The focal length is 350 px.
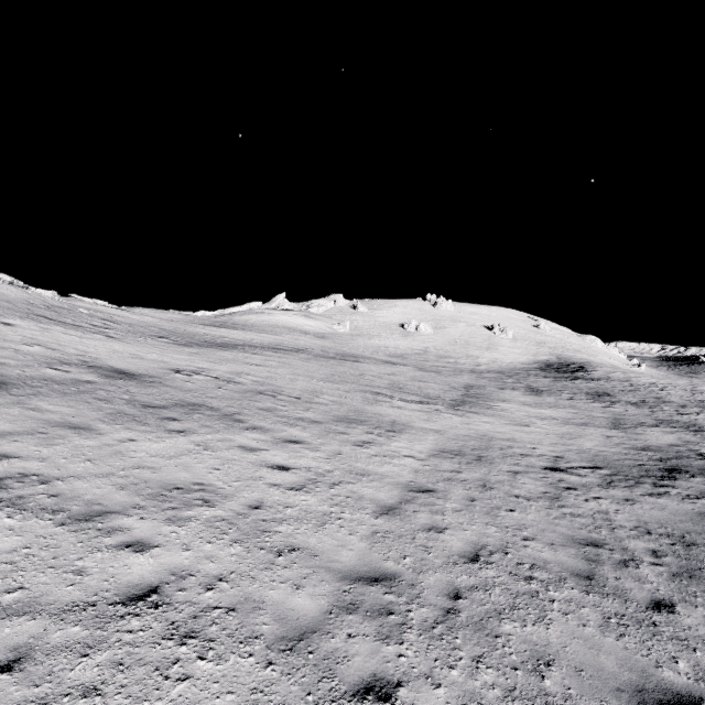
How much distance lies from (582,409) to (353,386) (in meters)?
19.7

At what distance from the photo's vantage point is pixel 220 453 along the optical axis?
31.3 feet

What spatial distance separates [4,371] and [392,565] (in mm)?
13759

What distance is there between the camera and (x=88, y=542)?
5.54 m

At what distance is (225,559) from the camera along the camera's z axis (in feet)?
19.1

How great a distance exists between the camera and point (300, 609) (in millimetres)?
5129

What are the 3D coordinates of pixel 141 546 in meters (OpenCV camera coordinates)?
(-3.40, 3.14, 5.69)

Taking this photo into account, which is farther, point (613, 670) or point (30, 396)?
point (30, 396)

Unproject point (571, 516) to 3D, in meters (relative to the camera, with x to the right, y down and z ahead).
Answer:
(5.99, 4.48, 9.66)

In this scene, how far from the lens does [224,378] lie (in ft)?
56.7

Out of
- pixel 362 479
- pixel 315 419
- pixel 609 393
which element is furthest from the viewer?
pixel 609 393

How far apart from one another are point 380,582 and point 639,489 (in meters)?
11.6

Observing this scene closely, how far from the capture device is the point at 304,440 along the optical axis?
11773 mm

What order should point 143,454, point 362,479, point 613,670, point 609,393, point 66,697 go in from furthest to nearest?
point 609,393 → point 362,479 → point 143,454 → point 613,670 → point 66,697

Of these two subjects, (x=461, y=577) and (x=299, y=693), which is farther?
(x=461, y=577)

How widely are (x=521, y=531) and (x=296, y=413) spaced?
8861mm

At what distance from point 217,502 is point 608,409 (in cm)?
3312

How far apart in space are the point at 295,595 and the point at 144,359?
1587 centimetres

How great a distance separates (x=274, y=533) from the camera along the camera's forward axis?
6730 mm

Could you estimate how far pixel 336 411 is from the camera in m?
16.0

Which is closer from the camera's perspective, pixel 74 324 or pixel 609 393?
pixel 74 324

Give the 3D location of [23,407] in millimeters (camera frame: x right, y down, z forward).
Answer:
(-8942, 1483, 9586)

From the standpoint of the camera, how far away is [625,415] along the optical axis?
27250 millimetres
